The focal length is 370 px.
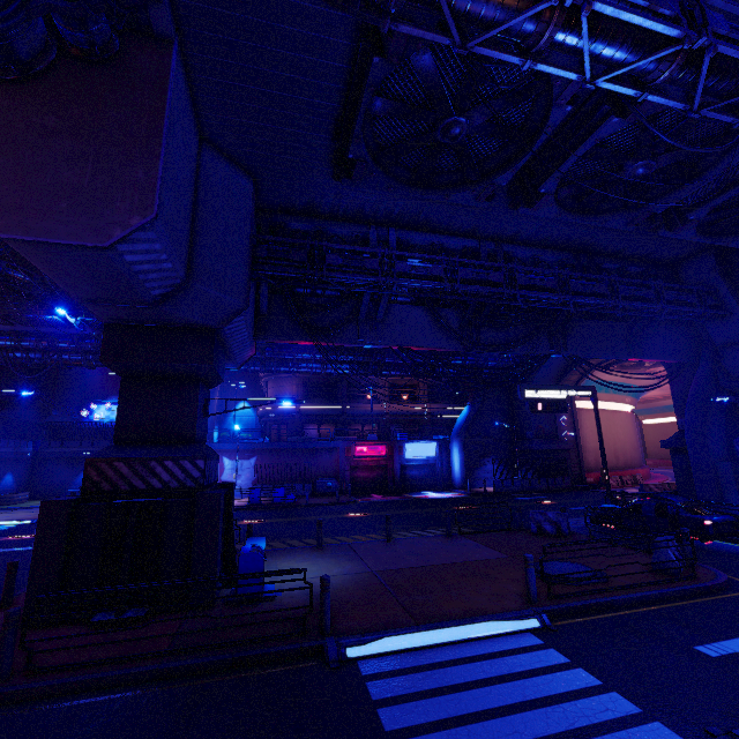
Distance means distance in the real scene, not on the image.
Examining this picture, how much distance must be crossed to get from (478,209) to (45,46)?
12.6 m

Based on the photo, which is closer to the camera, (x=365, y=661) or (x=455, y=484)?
(x=365, y=661)

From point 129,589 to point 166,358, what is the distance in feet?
19.6

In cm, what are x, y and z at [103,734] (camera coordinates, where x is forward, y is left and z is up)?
(527, 379, -521)

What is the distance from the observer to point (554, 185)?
445 inches

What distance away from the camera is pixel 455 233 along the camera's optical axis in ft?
52.0

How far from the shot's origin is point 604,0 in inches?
216

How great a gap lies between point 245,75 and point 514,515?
2329 cm

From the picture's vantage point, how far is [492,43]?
7.65 metres

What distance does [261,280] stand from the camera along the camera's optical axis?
12836 mm

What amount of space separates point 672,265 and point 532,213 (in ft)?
38.8

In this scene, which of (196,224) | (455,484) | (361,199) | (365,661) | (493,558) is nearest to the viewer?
(365,661)

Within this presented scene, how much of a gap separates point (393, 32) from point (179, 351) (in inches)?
364

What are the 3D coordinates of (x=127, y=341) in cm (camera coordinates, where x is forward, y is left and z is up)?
(1053, 689, 81)

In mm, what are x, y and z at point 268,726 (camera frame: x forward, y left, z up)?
(5348, 1462, -5172)

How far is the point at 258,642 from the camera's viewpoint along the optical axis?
289 inches

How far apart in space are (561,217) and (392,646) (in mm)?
13663

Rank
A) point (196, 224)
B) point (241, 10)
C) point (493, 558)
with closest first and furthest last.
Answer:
point (241, 10) → point (196, 224) → point (493, 558)

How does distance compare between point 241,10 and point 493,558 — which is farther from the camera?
point 493,558

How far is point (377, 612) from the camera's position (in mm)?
8602

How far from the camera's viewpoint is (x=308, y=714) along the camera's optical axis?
5.59 meters

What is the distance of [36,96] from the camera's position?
6918 millimetres

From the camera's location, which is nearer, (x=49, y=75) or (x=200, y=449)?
(x=49, y=75)
